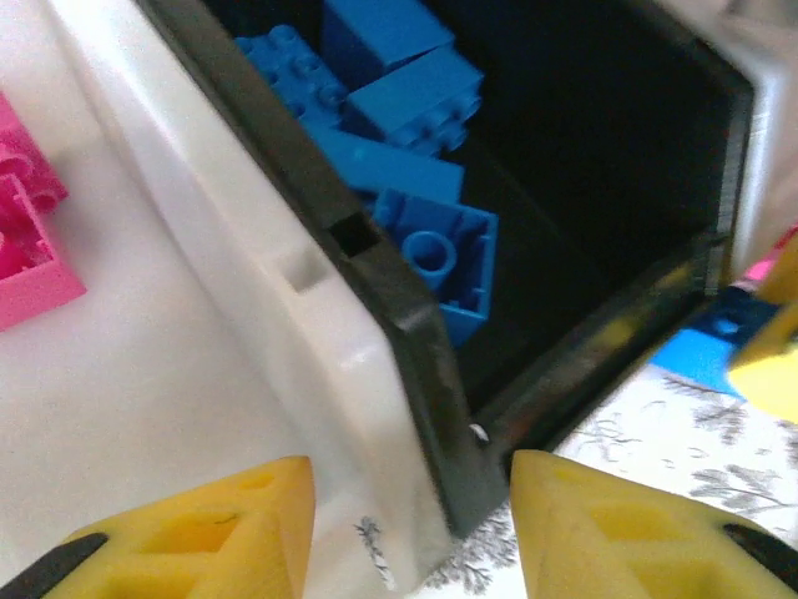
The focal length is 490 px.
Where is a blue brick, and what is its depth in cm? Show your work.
Pixel: (369, 36)
Edges: (322, 44), (449, 44)
Apparent size = 449 − 322 = 127 px
Physical size ≈ 4.7 cm
Depth = focal length × physical size ÷ apparent size = 490 × 4.7 ÷ 127 = 18.1 cm
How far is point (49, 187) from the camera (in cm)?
14.9
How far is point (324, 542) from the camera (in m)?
0.135
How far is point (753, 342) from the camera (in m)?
0.141
